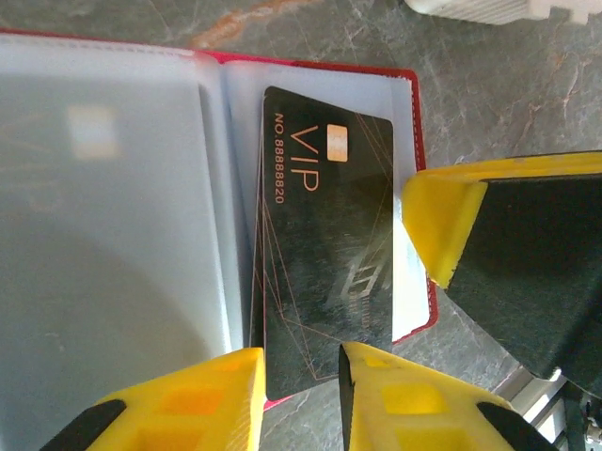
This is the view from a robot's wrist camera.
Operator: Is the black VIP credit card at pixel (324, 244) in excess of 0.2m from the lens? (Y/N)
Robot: N
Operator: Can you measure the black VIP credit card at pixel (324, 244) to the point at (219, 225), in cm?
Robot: 3.3cm
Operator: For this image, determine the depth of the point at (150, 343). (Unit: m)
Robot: 0.087m
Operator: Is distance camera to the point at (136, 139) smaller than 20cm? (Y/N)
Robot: Y
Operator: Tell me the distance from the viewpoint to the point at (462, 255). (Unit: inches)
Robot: 4.1in
